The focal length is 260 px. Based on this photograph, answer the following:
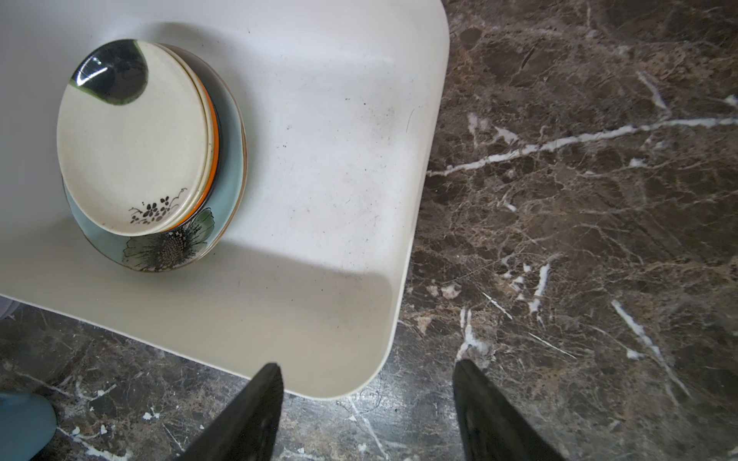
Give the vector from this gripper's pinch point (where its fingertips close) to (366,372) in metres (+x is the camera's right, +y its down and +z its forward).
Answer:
(0.000, 0.037, 0.073)

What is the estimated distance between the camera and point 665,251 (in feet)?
0.647

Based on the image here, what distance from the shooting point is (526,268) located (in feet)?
0.700

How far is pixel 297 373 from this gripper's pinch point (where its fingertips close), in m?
0.112

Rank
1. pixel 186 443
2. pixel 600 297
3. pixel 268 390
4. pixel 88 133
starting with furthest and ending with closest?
pixel 186 443, pixel 88 133, pixel 600 297, pixel 268 390

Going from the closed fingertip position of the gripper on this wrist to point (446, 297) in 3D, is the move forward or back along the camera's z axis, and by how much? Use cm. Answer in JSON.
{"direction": "forward", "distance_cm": 13.0}

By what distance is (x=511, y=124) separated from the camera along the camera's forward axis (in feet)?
0.697

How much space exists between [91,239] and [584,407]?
0.464 metres

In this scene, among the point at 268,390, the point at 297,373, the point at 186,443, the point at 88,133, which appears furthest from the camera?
the point at 186,443

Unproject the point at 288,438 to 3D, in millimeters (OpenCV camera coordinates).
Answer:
(-79, 193, 253)

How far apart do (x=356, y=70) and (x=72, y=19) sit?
0.975ft

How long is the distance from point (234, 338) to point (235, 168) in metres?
0.135

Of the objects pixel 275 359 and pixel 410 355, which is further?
pixel 410 355

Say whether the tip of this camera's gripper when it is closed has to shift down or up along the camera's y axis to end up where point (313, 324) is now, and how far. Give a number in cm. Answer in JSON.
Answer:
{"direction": "down", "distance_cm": 3.2}

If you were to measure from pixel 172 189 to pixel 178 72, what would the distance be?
0.090 metres

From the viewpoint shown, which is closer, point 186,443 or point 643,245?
point 643,245

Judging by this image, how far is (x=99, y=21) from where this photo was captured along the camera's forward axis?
266mm

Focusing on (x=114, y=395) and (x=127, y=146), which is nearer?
(x=127, y=146)

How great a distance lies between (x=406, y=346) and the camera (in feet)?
0.760

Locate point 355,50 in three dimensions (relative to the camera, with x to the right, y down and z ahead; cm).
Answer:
(-1.2, -14.9, 23.1)

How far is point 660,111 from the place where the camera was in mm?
195

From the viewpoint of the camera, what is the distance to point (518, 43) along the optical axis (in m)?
0.210

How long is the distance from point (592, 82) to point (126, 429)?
1.803 ft

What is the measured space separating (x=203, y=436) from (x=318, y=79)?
24.7 cm

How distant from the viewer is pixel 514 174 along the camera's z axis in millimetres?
213

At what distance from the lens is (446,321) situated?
0.739 feet

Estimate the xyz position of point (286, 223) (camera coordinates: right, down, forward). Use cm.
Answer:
(-7.7, -0.5, 24.3)
